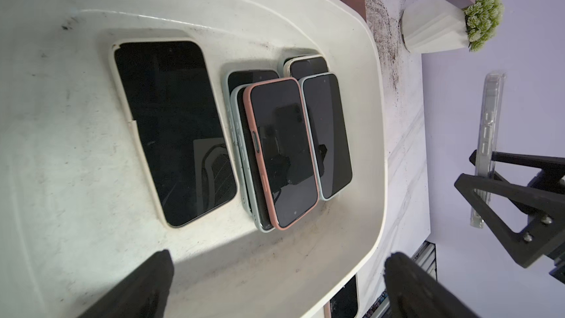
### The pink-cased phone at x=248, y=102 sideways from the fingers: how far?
I'd say 3.4 centimeters left.

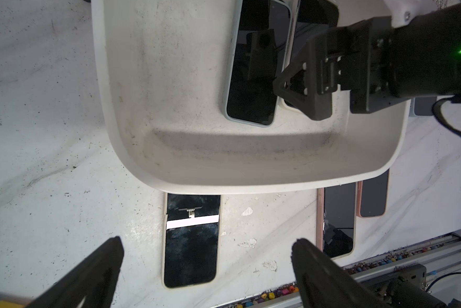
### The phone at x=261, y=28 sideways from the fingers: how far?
I'd say 6.9 centimeters right.

